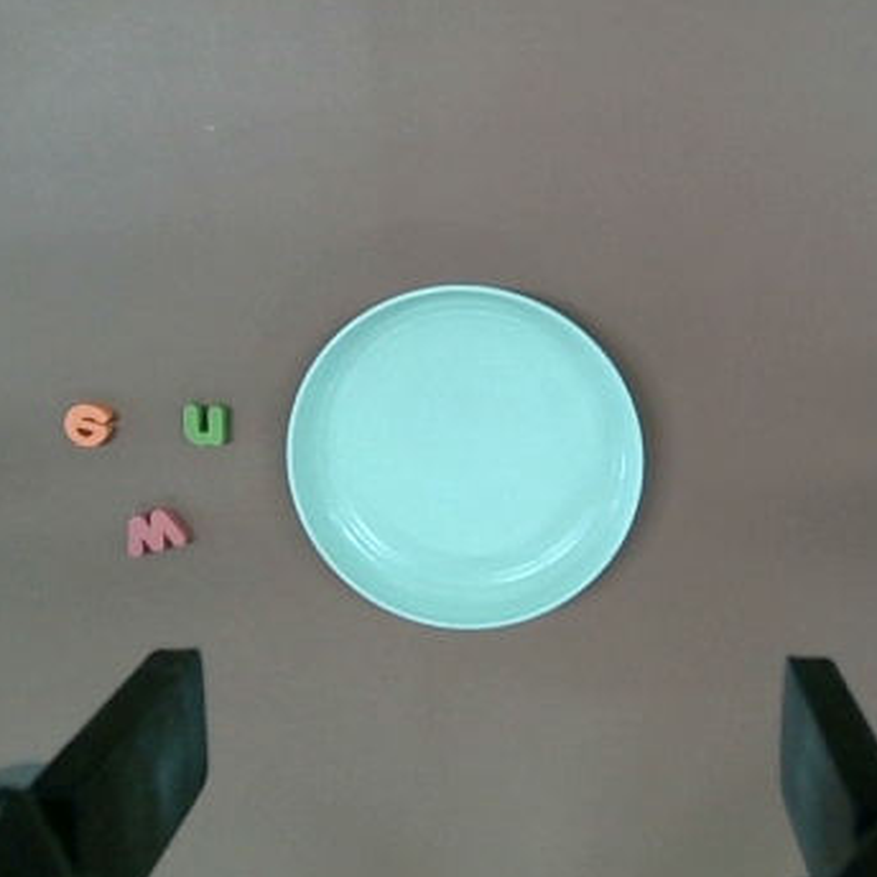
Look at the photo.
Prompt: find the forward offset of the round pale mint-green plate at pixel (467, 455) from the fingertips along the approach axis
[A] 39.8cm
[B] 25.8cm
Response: A

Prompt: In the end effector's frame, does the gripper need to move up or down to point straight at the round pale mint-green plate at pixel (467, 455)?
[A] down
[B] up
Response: A

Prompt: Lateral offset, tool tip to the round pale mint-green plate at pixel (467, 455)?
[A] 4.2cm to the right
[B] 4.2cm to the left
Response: B

